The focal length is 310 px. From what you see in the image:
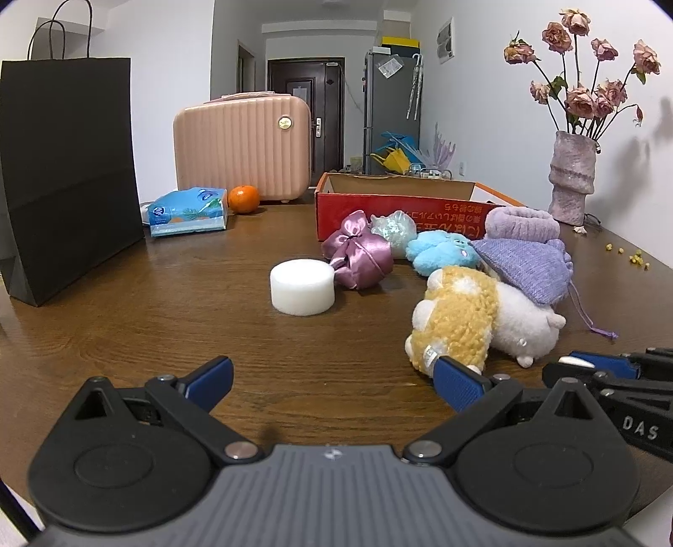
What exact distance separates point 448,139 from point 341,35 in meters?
3.077

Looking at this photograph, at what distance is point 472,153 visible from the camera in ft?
5.525

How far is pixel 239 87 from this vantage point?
10.224ft

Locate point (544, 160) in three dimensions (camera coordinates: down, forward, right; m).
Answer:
(-0.484, 0.985, 0.836)

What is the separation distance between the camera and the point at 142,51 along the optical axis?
1.965 m

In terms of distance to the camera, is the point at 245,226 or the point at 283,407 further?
the point at 245,226

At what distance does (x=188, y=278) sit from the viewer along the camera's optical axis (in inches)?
13.27

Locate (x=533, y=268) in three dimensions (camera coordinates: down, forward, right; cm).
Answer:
(-1.1, 21.7, 16.0)

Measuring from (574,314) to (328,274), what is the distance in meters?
0.273

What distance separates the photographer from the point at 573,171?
0.571m

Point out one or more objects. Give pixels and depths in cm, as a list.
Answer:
- yellow-and-white plush (459,320): 18.0 cm
- pink satin bow (362,253): 29.9 cm

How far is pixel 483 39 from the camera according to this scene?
124.1 centimetres

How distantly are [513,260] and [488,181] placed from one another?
1.551 metres

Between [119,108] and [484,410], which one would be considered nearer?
[484,410]

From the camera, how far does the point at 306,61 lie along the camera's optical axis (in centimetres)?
384.6

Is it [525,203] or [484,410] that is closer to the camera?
[484,410]

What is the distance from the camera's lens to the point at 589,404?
2.60 inches

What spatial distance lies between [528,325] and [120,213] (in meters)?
0.544
